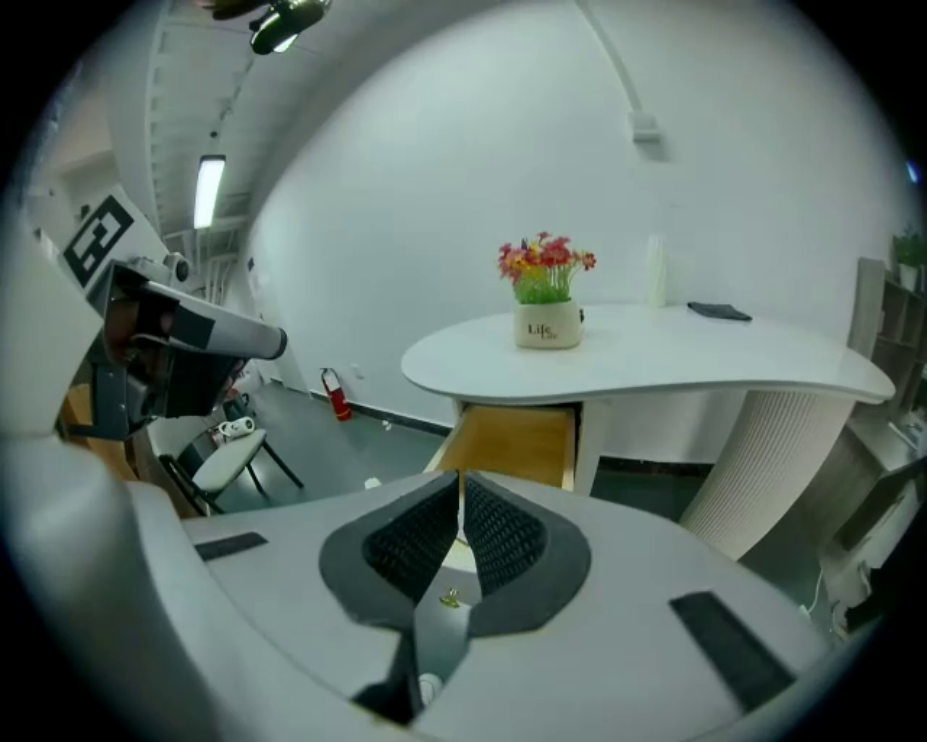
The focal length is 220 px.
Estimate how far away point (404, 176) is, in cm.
77.4
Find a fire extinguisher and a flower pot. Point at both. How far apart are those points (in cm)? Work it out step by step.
Fire extinguisher: pixel (329, 380), depth ≈ 160.0 cm
Flower pot: pixel (542, 325), depth ≈ 35.2 cm
Gap in the image plane ≈ 122.5 cm
Depth gap = 160.0 − 35.2 = 124.8 cm
Straight-line distance = √(gap in the image plane² + depth gap²) = √(122.5² + 124.8²) = 174.9 cm
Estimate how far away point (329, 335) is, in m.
1.566
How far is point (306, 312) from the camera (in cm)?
163.2
